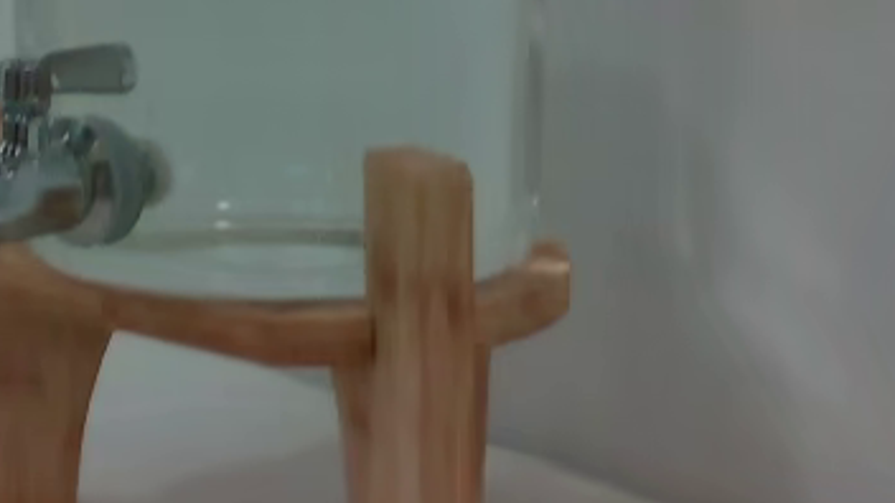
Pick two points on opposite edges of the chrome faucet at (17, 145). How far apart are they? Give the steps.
Physical span ≈ 4.3 cm
Edges: (0, 67), (37, 236)
Apparent span = sqrt((37 - 0)^2 + (236 - 67)^2) = 173 px
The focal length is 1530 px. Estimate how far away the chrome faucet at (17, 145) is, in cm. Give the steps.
Distance from the camera = focal length * physical span / apparent span = 1530 * 4.3 / 173 = 38.0 cm
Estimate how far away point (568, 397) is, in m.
0.565
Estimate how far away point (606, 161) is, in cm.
54.5
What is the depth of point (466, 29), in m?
0.390
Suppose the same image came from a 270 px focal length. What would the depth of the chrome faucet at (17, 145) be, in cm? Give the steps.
Distance from the camera = focal length * physical span / apparent span = 270 * 4.3 / 173 = 6.7 cm
